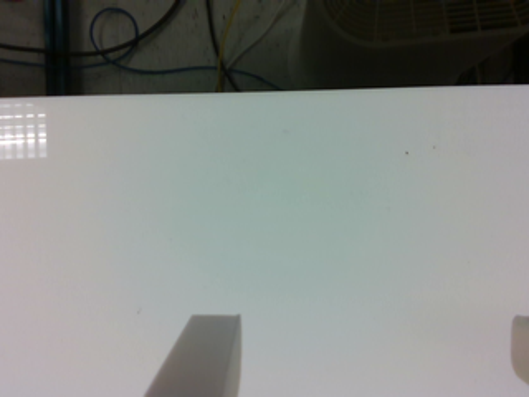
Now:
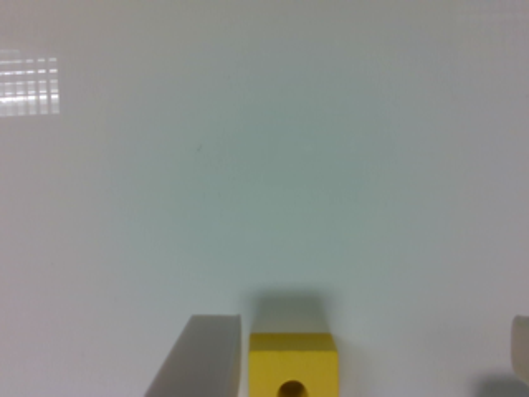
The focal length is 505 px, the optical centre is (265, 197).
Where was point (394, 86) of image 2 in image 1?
[335, 251]
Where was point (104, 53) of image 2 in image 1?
[44, 216]
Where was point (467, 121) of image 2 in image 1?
[408, 287]
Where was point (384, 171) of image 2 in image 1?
[326, 335]
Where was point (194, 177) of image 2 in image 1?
[132, 341]
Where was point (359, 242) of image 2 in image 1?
out of view
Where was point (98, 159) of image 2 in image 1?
[35, 322]
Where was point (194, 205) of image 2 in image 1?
[132, 370]
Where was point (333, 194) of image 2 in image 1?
[274, 358]
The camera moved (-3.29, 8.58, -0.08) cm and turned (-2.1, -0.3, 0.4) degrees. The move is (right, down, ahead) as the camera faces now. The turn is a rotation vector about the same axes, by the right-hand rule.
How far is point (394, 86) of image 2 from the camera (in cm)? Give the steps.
In image 1: (335, 251)
Lens distortion: small
Corrected for the turn = (335, 251) rotated by (2.1, 0.3, -0.4) degrees = (338, 232)
Shift in y = 232 - 86 = 146 px
Pixels from centre = 232 - 197 = 35 px
Depth = (focal length * move down - pixels from centre * move ahead) / shift = (505 * 8.58 - 35 * (-0.08)) / 146 = (4332.9 - (-2.8)) / 146 = 4335.7 / 146 = 29.7 cm
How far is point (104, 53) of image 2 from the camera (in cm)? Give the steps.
In image 1: (44, 216)
Lens distortion: small
Corrected for the turn = (44, 216) rotated by (2.1, 0.3, -0.4) degrees = (47, 199)
Shift in y = 199 - 53 = 146 px
Pixels from centre = 199 - 197 = 2 px
Depth = (focal length * move down - pixels from centre * move ahead) / shift = (505 * 8.58 - 2 * (-0.08)) / 146 = (4332.9 - (-0.16)) / 146 = 4333.06 / 146 = 29.7 cm
